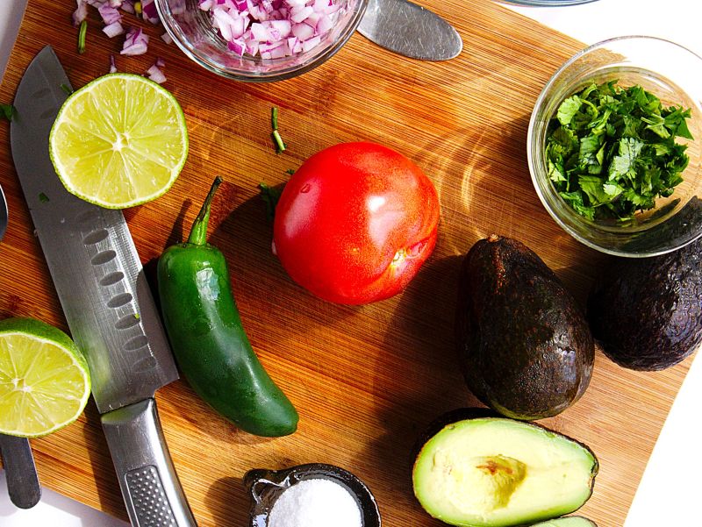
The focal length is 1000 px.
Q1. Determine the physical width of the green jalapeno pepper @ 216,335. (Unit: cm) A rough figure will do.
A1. 3 centimeters.

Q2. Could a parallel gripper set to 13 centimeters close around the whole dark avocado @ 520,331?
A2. Yep.

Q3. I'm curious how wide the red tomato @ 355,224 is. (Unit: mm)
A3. 73 millimeters.

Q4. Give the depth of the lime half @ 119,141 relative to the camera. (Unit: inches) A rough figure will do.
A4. 18 inches.

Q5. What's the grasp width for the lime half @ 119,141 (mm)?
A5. 60 millimeters.

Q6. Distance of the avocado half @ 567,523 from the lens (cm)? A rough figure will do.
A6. 45 centimeters.

